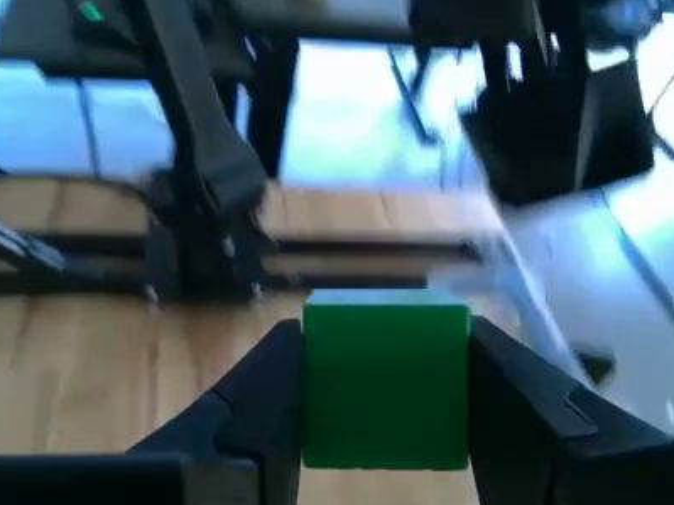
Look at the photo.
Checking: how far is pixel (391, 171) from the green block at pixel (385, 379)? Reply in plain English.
Approximately 2.22 metres.
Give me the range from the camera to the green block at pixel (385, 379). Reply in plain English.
Looks like 0.09 metres.
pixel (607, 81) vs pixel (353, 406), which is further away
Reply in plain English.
Pixel (607, 81), it's more distant.
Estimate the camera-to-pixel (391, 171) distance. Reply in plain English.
It's roughly 2.27 metres from the lens.
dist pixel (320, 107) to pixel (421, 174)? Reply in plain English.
I get 0.58 metres.
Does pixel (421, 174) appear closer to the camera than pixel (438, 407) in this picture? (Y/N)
N.
